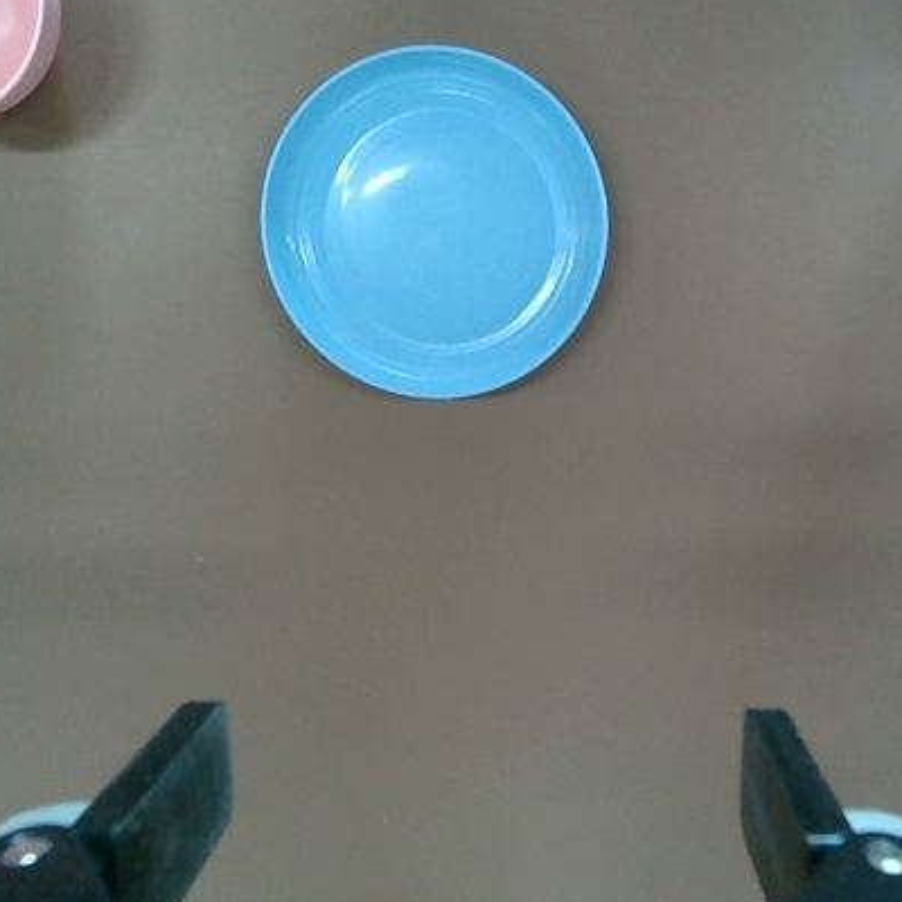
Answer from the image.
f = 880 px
Q: Shift needed to aim at the blue plate seen at (434, 206), excluding any forward motion in m?
A: left 0.055 / up 0.139
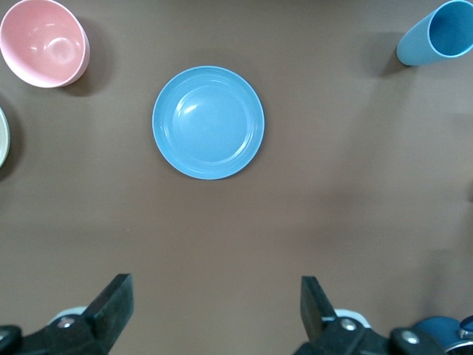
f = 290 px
Q: Shift needed to aim at the blue plate seen at (208, 112), excluding any forward motion in m?
A: left 0.041 / up 0.137
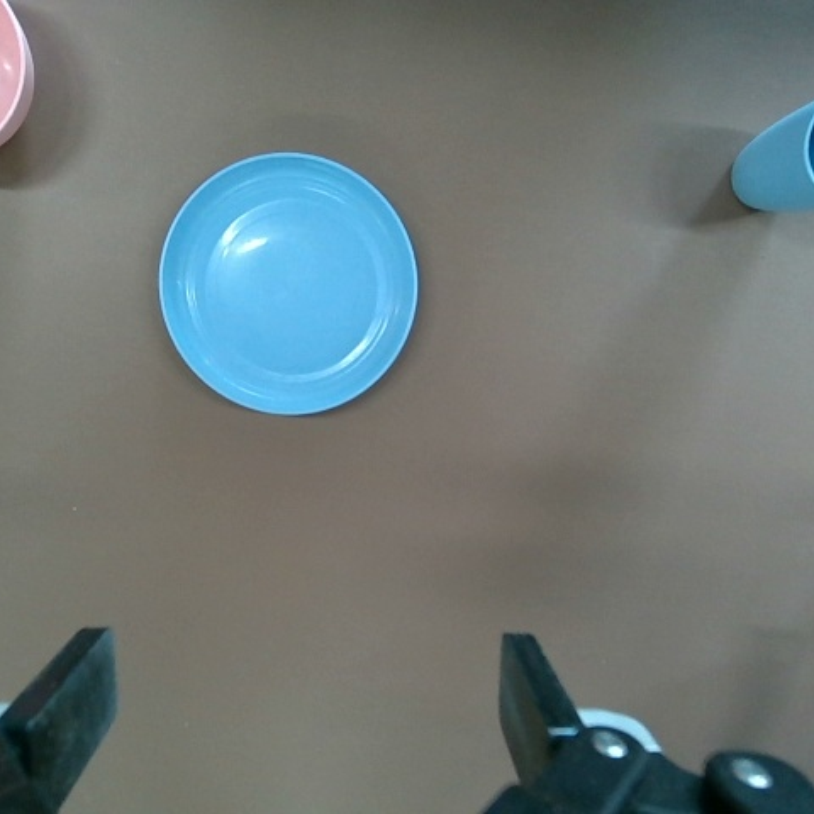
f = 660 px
Q: Shift needed to aim at the blue plate seen at (287, 262), excluding any forward motion in m?
A: left 0.041 / up 0.134
